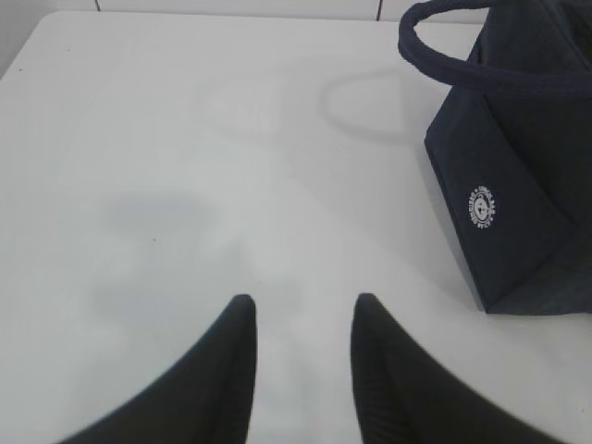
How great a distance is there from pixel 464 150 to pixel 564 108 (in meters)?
0.093

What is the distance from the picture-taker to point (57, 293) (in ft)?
0.958

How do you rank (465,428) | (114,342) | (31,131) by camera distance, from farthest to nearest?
(31,131), (114,342), (465,428)

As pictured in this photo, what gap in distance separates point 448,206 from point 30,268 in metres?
0.291

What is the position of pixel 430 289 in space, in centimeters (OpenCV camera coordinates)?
(8.8, 5.4, 29.9)

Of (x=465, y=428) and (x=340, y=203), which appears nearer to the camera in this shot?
(x=465, y=428)

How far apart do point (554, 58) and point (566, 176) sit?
0.057 metres

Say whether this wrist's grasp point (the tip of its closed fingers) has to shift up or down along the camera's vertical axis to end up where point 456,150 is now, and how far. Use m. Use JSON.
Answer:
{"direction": "up", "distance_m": 0.070}

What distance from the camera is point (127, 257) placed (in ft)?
1.017

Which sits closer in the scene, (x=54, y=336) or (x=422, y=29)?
(x=54, y=336)

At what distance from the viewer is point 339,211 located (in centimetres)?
33.9

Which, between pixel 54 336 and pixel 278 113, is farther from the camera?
pixel 278 113

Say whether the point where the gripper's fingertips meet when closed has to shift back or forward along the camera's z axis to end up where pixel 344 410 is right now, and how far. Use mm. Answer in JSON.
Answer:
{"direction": "forward", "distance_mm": 130}

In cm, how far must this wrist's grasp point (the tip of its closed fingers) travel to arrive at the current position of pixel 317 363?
15.9

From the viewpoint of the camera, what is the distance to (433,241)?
0.323 metres

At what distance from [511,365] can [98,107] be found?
0.377 m

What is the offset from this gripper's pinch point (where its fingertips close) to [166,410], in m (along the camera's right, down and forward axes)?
(-0.022, -0.001, -0.051)

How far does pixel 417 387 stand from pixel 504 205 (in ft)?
0.675

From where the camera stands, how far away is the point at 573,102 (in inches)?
7.96

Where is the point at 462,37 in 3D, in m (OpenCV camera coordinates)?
(0.182, -0.185, 0.500)

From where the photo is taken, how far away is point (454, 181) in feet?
1.033

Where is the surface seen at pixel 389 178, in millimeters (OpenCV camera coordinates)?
(75, -23, 361)

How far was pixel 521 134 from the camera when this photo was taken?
240mm

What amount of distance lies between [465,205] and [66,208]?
0.923 ft

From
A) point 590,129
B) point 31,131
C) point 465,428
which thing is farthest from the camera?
point 31,131

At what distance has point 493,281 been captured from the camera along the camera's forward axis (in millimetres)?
269

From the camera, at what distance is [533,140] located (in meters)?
0.231
